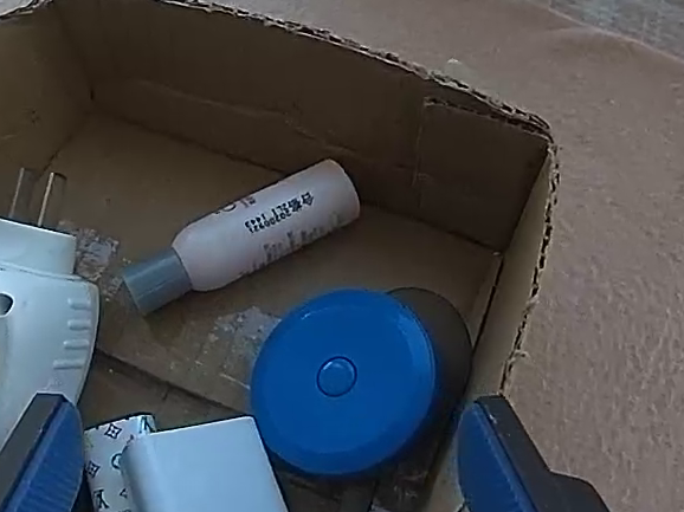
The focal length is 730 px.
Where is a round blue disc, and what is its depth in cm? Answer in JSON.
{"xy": [346, 370], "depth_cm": 17.8}
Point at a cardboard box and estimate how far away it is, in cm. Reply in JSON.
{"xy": [168, 109], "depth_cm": 24.3}
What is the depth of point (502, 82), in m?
0.256
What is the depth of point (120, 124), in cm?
25.5
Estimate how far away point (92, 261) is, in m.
0.226
